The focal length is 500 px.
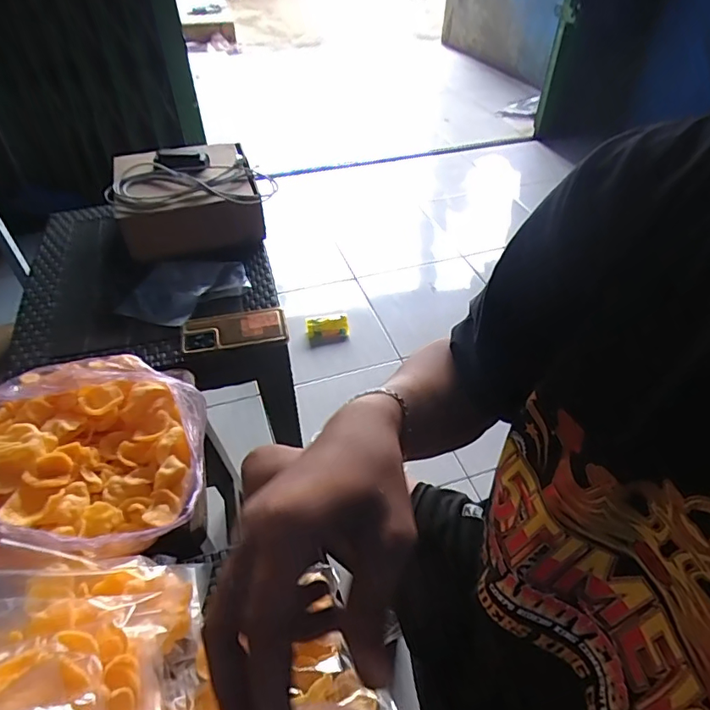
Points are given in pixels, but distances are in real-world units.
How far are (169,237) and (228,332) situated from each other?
258mm

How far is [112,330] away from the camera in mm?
811

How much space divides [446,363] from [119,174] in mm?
849

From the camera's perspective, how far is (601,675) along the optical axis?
0.311m

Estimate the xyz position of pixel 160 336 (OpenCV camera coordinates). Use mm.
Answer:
(-315, -30, 811)

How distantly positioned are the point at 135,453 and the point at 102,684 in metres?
0.273

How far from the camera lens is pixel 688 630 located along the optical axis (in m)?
0.240

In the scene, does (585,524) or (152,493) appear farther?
(152,493)

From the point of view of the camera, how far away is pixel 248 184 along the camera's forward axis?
0.958 meters

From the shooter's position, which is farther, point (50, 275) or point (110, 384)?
point (50, 275)

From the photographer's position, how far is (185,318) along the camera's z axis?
0.823 m

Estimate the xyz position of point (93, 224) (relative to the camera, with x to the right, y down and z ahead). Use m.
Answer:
(-0.545, -0.271, 1.045)

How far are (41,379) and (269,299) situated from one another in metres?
0.391

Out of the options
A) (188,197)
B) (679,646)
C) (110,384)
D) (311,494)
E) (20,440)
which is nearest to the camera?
(311,494)

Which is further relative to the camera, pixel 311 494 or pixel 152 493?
pixel 152 493

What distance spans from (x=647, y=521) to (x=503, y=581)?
0.116 metres

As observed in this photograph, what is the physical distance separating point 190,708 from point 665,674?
0.387 m

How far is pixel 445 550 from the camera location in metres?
0.531

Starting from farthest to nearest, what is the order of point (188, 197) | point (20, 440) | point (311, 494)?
point (188, 197), point (20, 440), point (311, 494)

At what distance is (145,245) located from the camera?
0.914 metres

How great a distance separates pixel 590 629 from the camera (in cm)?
31.3

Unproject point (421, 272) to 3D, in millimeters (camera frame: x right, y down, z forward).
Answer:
(352, -437, 2648)

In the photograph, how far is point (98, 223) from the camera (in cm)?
104.3
